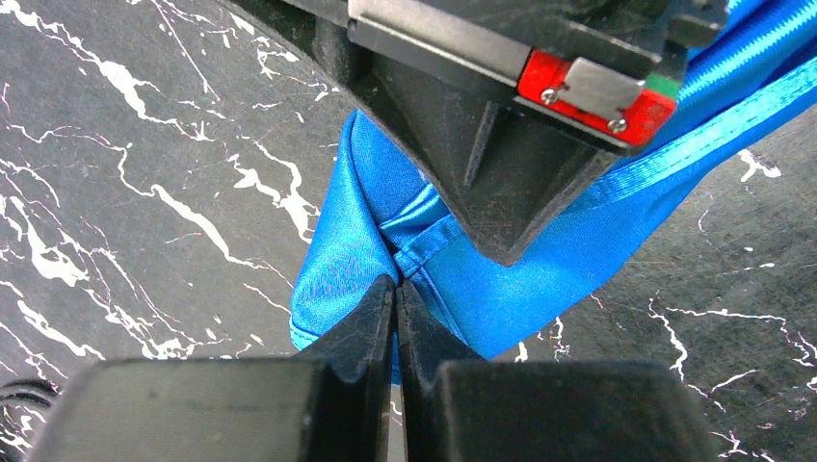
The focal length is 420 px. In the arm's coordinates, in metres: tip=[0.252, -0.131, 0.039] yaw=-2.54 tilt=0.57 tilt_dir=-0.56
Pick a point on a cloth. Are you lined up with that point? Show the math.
Cloth: pixel (389, 231)
Spot straight below the gripper: (411, 255)
Offset right in the image ≈ -0.002 m
Offset up in the image ≈ 0.021 m
Image right, in the arm's axes = (cos(yaw), sin(yaw)) = (cos(-2.54), sin(-2.54)) = (-0.824, -0.566)
Image up, in the arm's axes = (-sin(yaw), cos(yaw)) = (0.566, -0.824)
Move = offset right * image right + offset up * image up = -0.002 * (-0.824, -0.566) + 0.021 * (0.566, -0.824) = (0.014, -0.016) m
New position = tip + move = (0.252, -0.131) + (0.014, -0.016) = (0.266, -0.147) m
Distance to move = sqrt(0.014^2 + (-0.016)^2) = 0.021 m
Lined up (within 0.02 m)? 0.021 >= 0.02, so no
